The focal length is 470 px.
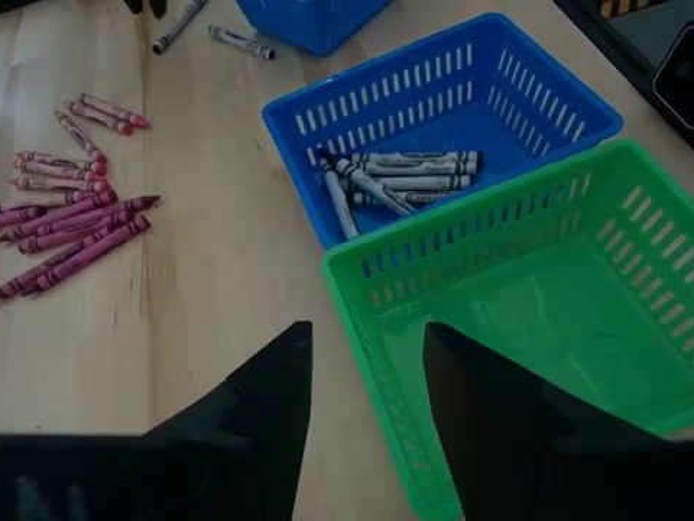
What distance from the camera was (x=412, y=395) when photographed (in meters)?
0.226

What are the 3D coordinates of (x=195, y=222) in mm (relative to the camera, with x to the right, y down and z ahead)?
(-100, -25, 306)

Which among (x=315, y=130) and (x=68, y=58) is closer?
(x=315, y=130)

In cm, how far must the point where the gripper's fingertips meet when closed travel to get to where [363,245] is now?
10.1

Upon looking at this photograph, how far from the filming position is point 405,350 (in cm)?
23.7

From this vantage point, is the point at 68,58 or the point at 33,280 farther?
the point at 68,58

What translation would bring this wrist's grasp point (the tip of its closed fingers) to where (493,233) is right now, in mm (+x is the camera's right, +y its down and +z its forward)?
(65, -33, 121)

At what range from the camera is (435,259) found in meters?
0.231

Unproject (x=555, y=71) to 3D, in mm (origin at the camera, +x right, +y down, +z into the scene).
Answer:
(108, -98, 246)

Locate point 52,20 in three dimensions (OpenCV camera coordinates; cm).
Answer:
(-31.2, -25.4, 48.3)

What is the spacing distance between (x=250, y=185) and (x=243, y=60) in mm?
142

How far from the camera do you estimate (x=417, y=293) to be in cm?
24.6

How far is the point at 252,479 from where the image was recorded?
51 mm

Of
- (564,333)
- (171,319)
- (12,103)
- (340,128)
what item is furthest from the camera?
(12,103)

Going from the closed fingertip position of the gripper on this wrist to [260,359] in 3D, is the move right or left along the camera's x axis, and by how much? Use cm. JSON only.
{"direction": "left", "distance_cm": 2.1}

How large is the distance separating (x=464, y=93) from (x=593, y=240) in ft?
0.414

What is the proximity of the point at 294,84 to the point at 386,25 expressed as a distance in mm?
93

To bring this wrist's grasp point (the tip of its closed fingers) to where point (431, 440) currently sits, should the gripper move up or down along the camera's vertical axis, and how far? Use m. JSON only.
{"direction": "down", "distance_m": 0.062}

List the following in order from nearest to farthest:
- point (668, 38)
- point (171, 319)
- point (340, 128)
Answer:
point (171, 319) → point (340, 128) → point (668, 38)

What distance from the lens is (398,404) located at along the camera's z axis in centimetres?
20.0

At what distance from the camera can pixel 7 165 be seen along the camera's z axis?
0.369 metres

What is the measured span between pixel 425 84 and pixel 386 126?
0.113 feet

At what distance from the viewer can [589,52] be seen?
331 millimetres

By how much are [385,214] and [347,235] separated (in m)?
0.029

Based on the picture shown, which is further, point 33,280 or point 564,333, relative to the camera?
point 33,280

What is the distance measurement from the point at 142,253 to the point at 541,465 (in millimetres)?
287

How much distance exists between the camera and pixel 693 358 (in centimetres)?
21.1
